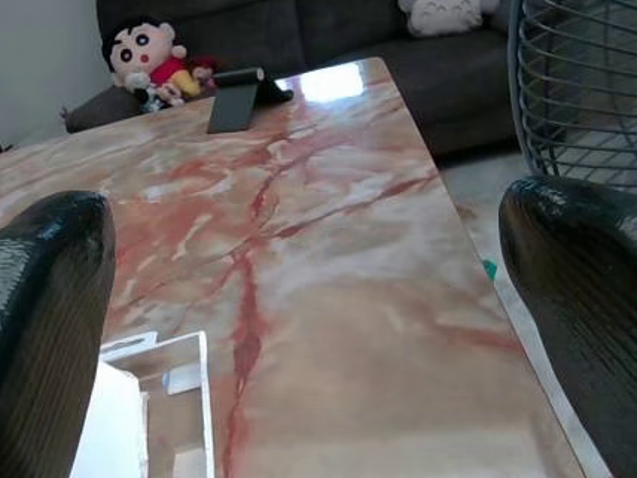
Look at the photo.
<question>In this picture, how far from the camera is the spot at column 14, row 166?
1) 34 in
2) 21 in
3) 54 in
4) 86 in</question>
<answer>1)</answer>
<question>How far back from the lens is the spot at column 572, row 297 in inches?</question>
<answer>3 in</answer>
<question>What's the depth to the spot at column 189, row 402?
1) 3 in
2) 2 in
3) 6 in
4) 12 in</question>
<answer>4)</answer>
<question>Depth estimate for the spot at column 180, row 404, please.
1) 12 in
2) 4 in
3) 20 in
4) 7 in</question>
<answer>1)</answer>
<question>i need the depth for the spot at column 609, row 404
1) 3 in
2) 1 in
3) 14 in
4) 7 in</question>
<answer>1)</answer>
<question>What distance separates the spot at column 360, row 264 from the camera?
1) 3 in
2) 5 in
3) 8 in
4) 15 in</question>
<answer>4)</answer>
<question>Give me the range from the camera to the spot at column 148, row 136.
1) 15 in
2) 32 in</question>
<answer>2)</answer>
